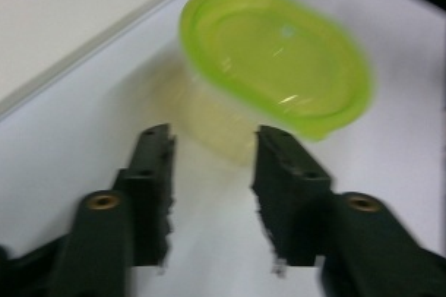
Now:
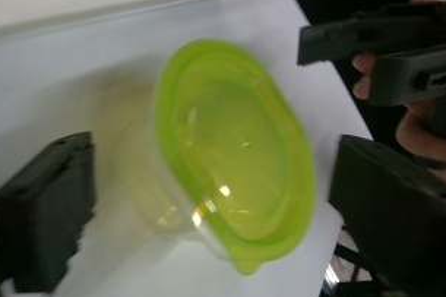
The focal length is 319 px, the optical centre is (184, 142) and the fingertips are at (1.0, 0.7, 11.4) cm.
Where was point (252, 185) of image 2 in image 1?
[302, 78]
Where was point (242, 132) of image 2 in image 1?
[271, 45]
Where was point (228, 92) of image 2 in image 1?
[243, 22]
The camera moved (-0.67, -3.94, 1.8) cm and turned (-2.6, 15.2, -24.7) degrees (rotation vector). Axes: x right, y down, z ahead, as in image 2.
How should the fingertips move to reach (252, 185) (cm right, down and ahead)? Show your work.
In image 1: (302, 78)
Lens distortion: small
Corrected for the turn = (302, 78) rotated by (2.6, -15.2, 24.7) degrees = (233, 103)
Disparity in y = 103 - 185 = -82 px
Pixels from centre = 103 - 142 = -39 px
Depth = (focal length * move down - pixels from centre * move ahead) / disparity = (319 * (-3.94) - (-39) * 1.8) / (-82) = (-1256.86 - (-70.2)) / (-82) = -1186.66 / (-82) = 14.5 cm
Right of the camera = (x - centre x) * depth / focal length = (252 - 184) * 14.5 / 319 = 3.1 cm
Down from the camera = (y - centre y) * depth / focal length = (185 - 142) * 14.5 / 319 = 2.0 cm
From the fingertips = (right, down, depth) - fingertips = (3.1, 2.0, 14.5) - (1.0, 0.7, 11.4) = (2.1, 1.3, 3.1) cm
If I closed now, would that point be between the fingertips? no
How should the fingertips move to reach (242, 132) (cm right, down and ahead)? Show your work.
In image 1: (271, 45)
Lens distortion: small
Corrected for the turn = (271, 45) rotated by (2.6, -15.2, 24.7) degrees = (221, 61)
Disparity in y = 61 - 132 = -71 px
Pixels from centre = 61 - 142 = -81 px
Depth = (focal length * move down - pixels from centre * move ahead) / disparity = (319 * (-3.94) - (-81) * 1.8) / (-71) = (-1256.86 - (-145.8)) / (-71) = -1111.06 / (-71) = 15.6 cm
Right of the camera = (x - centre x) * depth / focal length = (242 - 184) * 15.6 / 319 = 2.8 cm
Down from the camera = (y - centre y) * depth / focal length = (132 - 142) * 15.6 / 319 = -0.5 cm
From the fingertips = (right, down, depth) - fingertips = (2.8, -0.5, 15.6) - (1.0, 0.7, 11.4) = (1.8, -1.2, 4.2) cm
If I closed now, would that point be between the fingertips? no
